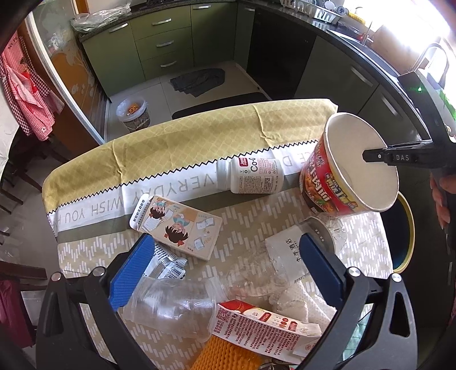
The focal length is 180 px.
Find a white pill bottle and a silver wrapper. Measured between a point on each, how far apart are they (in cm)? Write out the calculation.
White pill bottle: at (251, 176), depth ≈ 20.6 cm
Silver wrapper: at (168, 264), depth ≈ 18.7 cm
Gap across the image ≈ 14.5 cm
Depth gap = 20.6 - 18.7 = 1.9 cm
Straight-line distance = √(gap across the image² + depth gap²) = √(14.5² + 1.9²) = 14.6 cm
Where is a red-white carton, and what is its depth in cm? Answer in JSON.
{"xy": [262, 327], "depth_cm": 12.2}
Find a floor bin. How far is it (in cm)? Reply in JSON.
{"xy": [133, 112], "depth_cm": 104.4}
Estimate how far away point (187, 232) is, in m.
0.206
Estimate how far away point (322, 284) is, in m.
0.071
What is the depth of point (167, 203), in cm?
22.0
